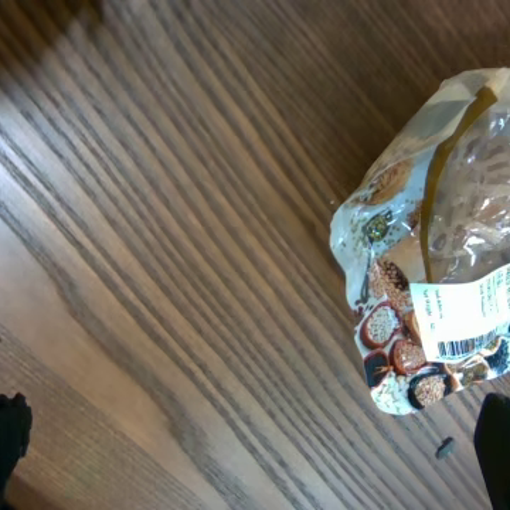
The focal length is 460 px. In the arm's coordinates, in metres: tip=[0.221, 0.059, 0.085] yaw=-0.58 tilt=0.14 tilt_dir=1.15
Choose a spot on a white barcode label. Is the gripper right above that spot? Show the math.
White barcode label: pixel (465, 310)
Where the gripper would land: (251, 260)
Offset right in the picture ≈ 0.078 m
Offset up in the picture ≈ -0.009 m
Picture right, in the arm's axes = (cos(yaw), sin(yaw)) = (cos(-0.58), sin(-0.58)) = (0.836, -0.548)
Picture up, in the arm's axes = (-sin(yaw), cos(yaw)) = (0.548, 0.836)
Move = offset right × picture right + offset up × picture up = 0.078 × (0.836, -0.548) + (-0.009) × (0.548, 0.836) = (0.060, -0.050) m
Goal = tip + move = (0.221, 0.059) + (0.060, -0.050) = (0.281, 0.009) m
Length of the move = √(0.060² + (-0.050)²) = 0.078 m
Lined up (within 0.02 m)? 0.078 ≥ 0.02, so no
